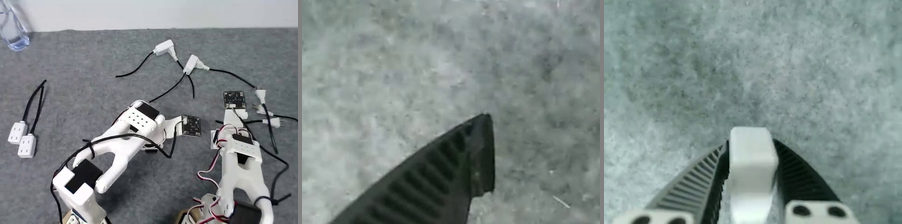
Do you think pixel (528, 168) or pixel (476, 167) is closer to the camera? Return JSON.
Answer: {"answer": "pixel (476, 167)"}
what is distance of pixel (505, 178) to the camera
Answer in centimetres. Round it. Return JSON.
Answer: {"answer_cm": 14}
Pixel (532, 46) is how far from the camera in centimetres? Round it. Return JSON.
Answer: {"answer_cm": 13}
From the camera, how far is pixel (395, 150) in centimetres? Round it. Return JSON.
Answer: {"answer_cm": 14}
Tell me the distance from the viewpoint to pixel (521, 188). Answer in centimetres. Round it. Return JSON.
Answer: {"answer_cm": 14}
What's the camera's distance to pixel (490, 24) in centimetres? Round it. Return JSON.
Answer: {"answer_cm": 13}
